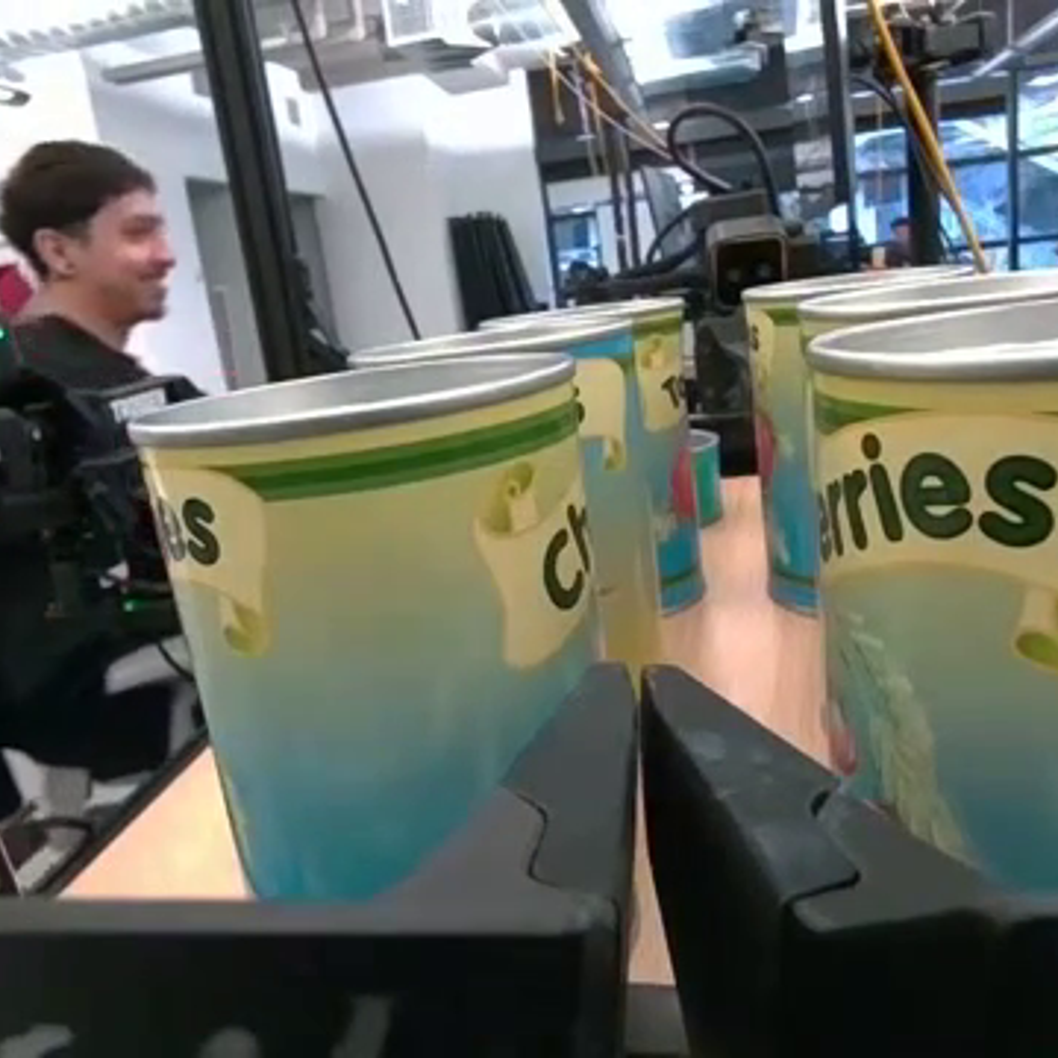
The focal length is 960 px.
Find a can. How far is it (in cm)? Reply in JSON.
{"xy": [368, 495], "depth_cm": 12.1}
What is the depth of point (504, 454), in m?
0.13
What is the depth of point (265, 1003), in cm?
3.6
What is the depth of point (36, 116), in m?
5.06
